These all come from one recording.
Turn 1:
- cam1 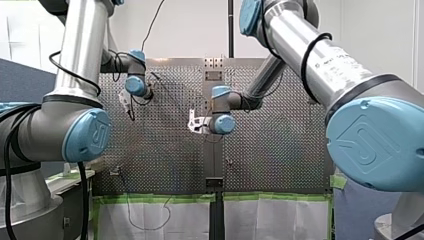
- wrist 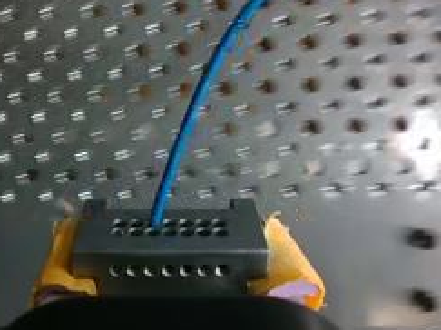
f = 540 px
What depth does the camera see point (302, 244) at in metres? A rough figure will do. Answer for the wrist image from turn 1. approx. 0.27 meters
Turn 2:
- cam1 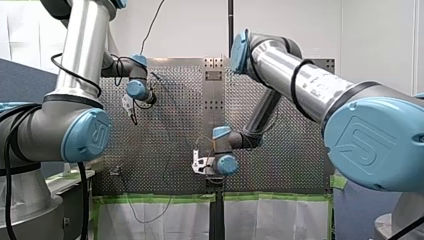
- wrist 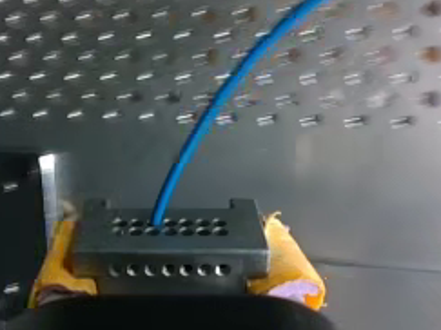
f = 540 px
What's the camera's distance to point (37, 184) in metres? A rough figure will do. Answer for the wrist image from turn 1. approx. 0.26 meters
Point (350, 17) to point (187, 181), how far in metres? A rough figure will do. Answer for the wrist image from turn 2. approx. 0.11 meters
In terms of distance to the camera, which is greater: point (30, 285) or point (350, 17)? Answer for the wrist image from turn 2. point (30, 285)
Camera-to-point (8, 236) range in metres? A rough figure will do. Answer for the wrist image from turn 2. approx. 0.30 meters
